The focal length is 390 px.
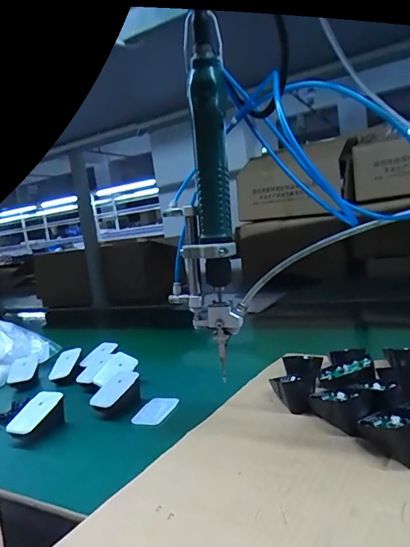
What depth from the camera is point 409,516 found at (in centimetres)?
28.9

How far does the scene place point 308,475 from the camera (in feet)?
1.146

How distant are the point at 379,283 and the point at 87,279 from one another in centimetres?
99.0

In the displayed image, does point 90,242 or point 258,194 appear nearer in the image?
point 90,242

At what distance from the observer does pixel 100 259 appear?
1.402 metres

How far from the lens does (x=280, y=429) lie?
0.435 metres

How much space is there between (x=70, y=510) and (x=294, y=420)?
0.808ft

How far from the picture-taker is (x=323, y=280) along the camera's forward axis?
1.410 metres

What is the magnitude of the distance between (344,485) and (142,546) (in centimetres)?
17.1

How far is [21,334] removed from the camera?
785mm

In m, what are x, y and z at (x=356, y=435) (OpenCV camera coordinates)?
(0.152, 0.162, 0.393)

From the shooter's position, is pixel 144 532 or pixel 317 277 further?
pixel 317 277

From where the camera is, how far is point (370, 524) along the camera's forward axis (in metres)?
0.287

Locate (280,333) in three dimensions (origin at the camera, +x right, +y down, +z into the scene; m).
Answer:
(0.326, 0.258, 1.702)

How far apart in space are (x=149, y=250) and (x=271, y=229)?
599mm

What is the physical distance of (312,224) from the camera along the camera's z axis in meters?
1.590

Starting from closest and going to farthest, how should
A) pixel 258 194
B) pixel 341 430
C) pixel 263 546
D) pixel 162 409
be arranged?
pixel 263 546 < pixel 341 430 < pixel 162 409 < pixel 258 194

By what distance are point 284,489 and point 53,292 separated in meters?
1.306

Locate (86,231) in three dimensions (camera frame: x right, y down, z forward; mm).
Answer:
(-419, -146, 1386)

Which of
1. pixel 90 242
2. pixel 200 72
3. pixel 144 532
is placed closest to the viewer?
pixel 144 532

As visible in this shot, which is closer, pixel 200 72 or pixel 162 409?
pixel 200 72

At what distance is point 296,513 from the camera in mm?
306

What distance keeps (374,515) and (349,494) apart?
27mm
